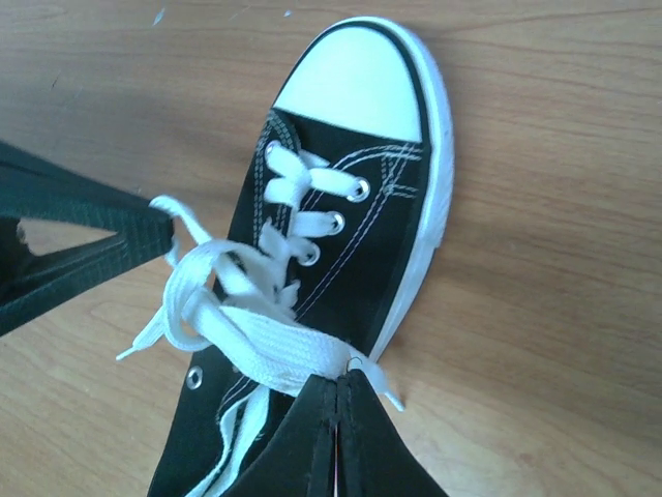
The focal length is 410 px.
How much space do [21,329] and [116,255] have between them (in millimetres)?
177

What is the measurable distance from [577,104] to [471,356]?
11.6 centimetres

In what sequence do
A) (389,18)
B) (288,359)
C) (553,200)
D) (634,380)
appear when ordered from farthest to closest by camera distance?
1. (389,18)
2. (553,200)
3. (634,380)
4. (288,359)

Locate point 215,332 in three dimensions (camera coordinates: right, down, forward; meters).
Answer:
(-0.033, 0.024, 0.116)

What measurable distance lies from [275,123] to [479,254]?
103mm

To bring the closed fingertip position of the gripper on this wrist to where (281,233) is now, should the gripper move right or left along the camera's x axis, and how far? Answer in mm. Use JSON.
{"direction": "left", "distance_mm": 19}

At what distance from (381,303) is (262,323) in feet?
0.192

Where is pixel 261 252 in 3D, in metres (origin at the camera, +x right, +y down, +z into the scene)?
(-0.027, 0.002, 0.155)

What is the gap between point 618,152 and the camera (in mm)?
161

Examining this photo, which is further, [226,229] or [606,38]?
[226,229]

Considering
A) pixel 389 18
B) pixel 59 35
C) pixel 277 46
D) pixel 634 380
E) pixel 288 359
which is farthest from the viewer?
pixel 59 35

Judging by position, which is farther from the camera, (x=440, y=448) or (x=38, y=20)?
(x=38, y=20)

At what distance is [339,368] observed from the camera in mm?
89

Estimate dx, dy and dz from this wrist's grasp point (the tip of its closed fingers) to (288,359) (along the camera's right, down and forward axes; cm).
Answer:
(-1.2, -0.5, 1.1)

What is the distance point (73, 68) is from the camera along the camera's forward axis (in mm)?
292

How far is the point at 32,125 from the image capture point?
0.971 ft

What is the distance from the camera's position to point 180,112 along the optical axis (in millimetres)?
247

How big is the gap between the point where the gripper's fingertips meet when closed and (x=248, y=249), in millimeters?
64

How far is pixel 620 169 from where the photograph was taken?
160 mm

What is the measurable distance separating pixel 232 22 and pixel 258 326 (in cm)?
21.3

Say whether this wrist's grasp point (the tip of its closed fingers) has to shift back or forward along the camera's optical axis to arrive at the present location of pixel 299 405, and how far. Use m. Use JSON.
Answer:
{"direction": "back", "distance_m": 0.023}

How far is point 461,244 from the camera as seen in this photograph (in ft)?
0.576

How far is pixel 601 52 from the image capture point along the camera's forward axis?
0.559 feet

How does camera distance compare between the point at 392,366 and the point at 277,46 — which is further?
the point at 277,46

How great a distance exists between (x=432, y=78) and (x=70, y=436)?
10.54 inches

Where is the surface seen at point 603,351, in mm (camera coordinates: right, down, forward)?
(102, 39, 150)

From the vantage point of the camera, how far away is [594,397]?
5.85 inches
